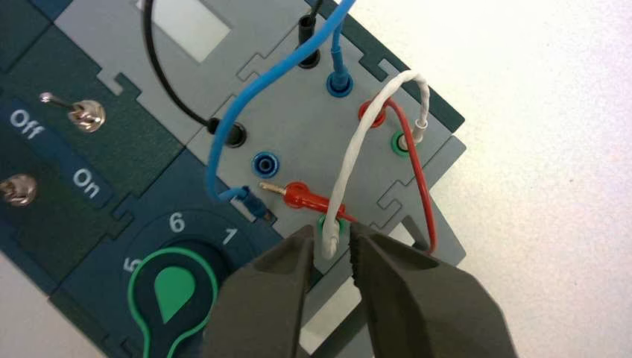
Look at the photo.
Q1. Depth check: which is nearer the camera, pixel (100,159) or the green knob at (173,291)?
A1. green knob at (173,291)

Q2. Depth check: is pixel (368,335) in front of pixel (264,337) from the camera's point of view?
A2. no

Q3. Roughly how far is pixel (100,159) from pixel (191,343) in the actual scene (centimetres)? Leave out the unit.
A3. 10.7

Q4. How far would I have to move to get from pixel (264,337) to the green knob at (173,291) in a straight line (centimetres)? Leave out the unit.
A4. 9.4

Q5. What is the true 3D distance from pixel (368,335) to pixel (386,63) (centimetres)? Leave out the unit.
A5. 14.0

Q6. Depth reading at pixel (377,265) (centimetres)? Leave out the unit.
A6. 9.9

Q7. What is the depth value of pixel (386,63) (centimetres)? Leave out the unit.
A7. 16.5

Q8. depth of pixel (204,291)
Answer in centimetres. Leave out the unit.
A8. 14.4

